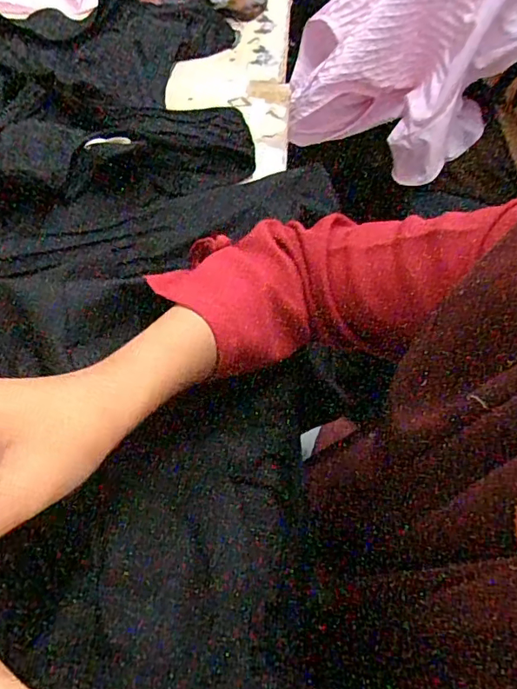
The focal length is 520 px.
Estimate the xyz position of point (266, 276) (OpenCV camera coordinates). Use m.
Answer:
(0.005, -0.047, 0.355)

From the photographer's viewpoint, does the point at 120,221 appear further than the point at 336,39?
No

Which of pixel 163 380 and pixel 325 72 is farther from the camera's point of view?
pixel 325 72

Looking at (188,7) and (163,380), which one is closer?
(163,380)

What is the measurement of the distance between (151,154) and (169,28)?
33.8 cm

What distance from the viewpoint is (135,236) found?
0.467m

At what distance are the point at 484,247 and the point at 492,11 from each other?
58.8cm

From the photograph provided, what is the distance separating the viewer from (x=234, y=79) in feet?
2.201

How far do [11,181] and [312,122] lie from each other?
57.5 centimetres

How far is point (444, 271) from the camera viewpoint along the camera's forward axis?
0.324 meters

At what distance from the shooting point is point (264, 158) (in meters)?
0.590

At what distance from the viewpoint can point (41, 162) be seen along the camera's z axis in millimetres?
478

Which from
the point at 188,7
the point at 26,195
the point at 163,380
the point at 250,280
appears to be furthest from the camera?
the point at 188,7

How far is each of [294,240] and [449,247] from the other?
106mm

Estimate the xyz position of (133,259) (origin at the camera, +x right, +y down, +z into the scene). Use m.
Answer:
(-0.110, -0.076, 0.449)

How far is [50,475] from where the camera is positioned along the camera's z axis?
0.210m

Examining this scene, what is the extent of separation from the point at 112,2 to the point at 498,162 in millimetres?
640

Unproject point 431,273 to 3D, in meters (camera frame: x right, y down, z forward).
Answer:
(0.106, -0.045, 0.328)

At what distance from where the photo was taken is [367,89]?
843 mm

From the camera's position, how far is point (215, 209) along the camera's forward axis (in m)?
0.512

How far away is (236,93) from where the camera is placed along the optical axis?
651mm

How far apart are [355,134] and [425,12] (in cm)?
22.2

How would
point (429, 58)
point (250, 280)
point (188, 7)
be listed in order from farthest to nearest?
point (429, 58) > point (188, 7) > point (250, 280)
